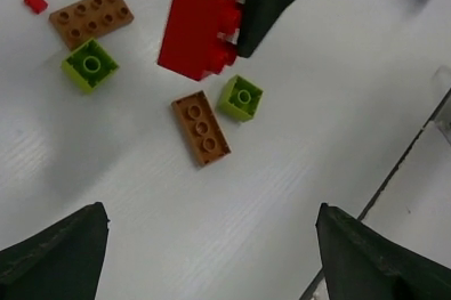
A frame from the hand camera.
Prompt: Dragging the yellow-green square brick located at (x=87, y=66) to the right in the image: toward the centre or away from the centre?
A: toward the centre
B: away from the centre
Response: A

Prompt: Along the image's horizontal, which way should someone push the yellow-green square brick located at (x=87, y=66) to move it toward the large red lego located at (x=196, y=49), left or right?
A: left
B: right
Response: B

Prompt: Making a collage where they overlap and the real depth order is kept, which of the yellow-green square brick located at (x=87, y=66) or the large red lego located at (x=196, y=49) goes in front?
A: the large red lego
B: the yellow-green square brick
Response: A

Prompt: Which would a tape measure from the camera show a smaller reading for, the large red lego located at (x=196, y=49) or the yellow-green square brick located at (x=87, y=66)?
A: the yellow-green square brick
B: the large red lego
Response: B

